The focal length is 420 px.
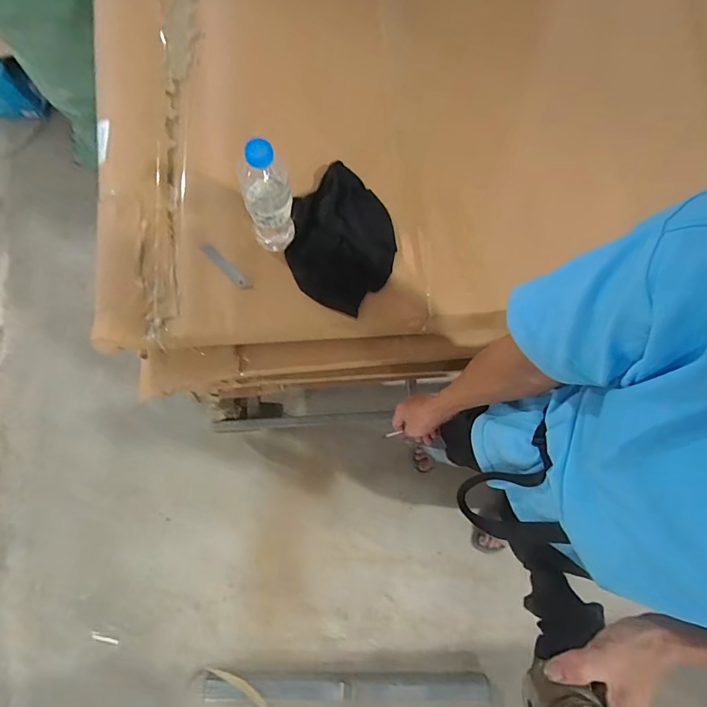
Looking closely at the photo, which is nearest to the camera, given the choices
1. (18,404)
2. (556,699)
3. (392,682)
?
(556,699)

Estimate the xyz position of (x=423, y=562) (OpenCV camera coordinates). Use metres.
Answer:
(0.219, 0.655, 1.326)

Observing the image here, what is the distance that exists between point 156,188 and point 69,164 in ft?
4.19

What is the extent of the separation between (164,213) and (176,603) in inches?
46.09

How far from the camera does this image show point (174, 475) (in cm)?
135.7

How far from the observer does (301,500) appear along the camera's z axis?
133.3 cm

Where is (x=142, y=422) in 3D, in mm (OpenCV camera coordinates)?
(-677, 221, 1361)

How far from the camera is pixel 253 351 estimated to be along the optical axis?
2.356 ft

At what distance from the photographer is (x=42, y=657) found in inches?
49.99

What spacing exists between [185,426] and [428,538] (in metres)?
0.86

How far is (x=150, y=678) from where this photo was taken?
124.4 centimetres

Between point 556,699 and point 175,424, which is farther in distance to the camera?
point 175,424

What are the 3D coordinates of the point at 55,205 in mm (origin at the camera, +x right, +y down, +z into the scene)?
(-1092, -542, 1551)

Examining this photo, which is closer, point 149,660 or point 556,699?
point 556,699

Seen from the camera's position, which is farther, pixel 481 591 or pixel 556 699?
pixel 481 591

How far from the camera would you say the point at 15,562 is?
1313 mm

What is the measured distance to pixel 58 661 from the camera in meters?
1.26

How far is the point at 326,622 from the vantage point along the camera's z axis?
1301 millimetres

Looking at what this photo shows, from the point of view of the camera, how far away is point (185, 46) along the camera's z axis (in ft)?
2.47

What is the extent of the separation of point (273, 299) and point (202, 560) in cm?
102.4

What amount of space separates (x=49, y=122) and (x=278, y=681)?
2.02 meters

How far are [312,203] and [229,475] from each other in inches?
38.05

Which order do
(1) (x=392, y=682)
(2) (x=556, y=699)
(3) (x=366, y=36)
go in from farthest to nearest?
(1) (x=392, y=682) → (3) (x=366, y=36) → (2) (x=556, y=699)
